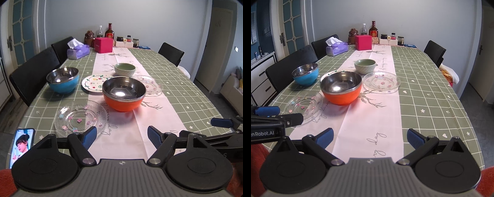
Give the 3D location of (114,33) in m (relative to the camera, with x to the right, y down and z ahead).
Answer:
(-0.078, -0.748, 1.080)

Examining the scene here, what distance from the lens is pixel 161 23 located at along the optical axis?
3.432ft

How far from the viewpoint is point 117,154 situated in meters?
0.24

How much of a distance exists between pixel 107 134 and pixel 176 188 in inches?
10.05

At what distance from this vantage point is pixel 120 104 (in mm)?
295

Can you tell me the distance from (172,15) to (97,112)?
4.687ft

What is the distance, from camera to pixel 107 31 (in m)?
1.02

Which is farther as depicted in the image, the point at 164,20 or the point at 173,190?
the point at 164,20

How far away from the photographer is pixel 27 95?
0.32 meters

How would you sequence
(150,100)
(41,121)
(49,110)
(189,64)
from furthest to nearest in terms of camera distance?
1. (189,64)
2. (150,100)
3. (49,110)
4. (41,121)

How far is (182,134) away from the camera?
159 millimetres

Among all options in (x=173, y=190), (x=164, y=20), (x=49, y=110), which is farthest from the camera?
(x=164, y=20)

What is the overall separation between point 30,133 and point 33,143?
32 mm

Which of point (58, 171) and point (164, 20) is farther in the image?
point (164, 20)

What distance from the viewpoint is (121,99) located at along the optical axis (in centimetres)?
28.4

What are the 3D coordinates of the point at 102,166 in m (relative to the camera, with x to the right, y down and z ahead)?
(-0.011, 0.037, 0.056)

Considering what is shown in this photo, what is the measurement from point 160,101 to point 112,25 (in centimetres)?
105.0

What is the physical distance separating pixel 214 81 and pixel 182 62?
4.500ft

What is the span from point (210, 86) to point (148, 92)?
2.64m

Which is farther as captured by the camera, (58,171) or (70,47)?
(70,47)

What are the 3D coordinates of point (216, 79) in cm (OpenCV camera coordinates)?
(213.3, -50.1, 183.7)

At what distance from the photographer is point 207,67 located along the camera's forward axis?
2.12 metres

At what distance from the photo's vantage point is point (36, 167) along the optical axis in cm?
4.3
